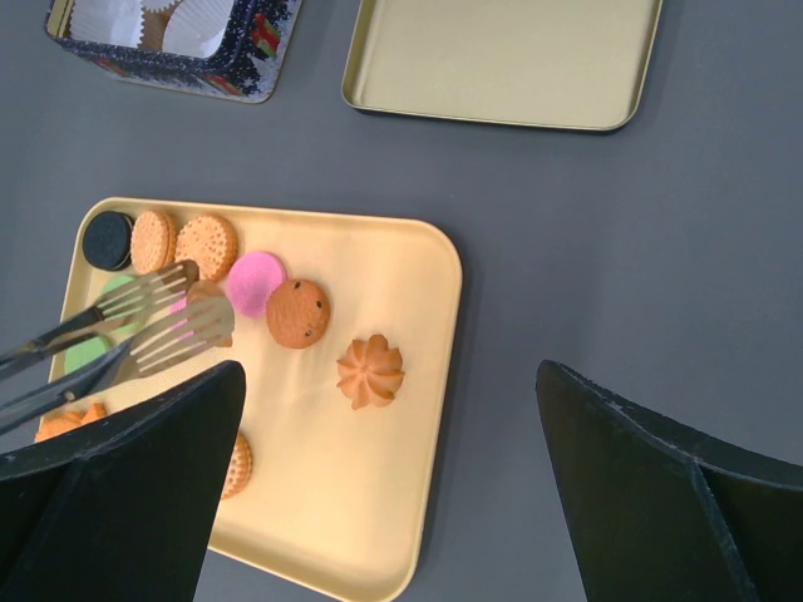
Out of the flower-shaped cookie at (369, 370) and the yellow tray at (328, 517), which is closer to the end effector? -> The flower-shaped cookie.
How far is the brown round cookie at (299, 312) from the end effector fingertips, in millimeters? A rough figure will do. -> Approx. 167 mm.
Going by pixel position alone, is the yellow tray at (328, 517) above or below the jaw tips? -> Below.
